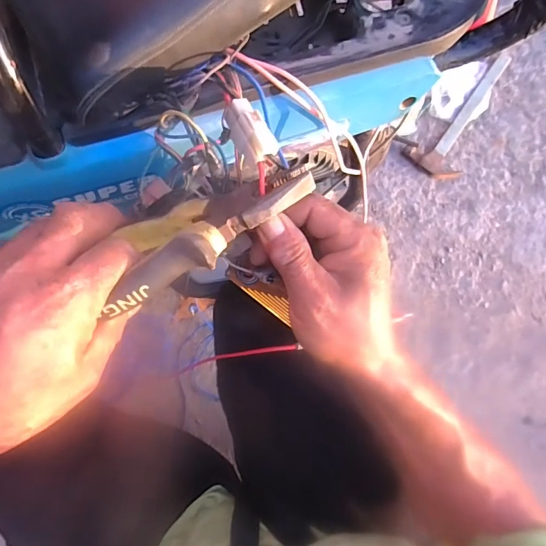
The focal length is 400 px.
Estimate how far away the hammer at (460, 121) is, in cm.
85.0
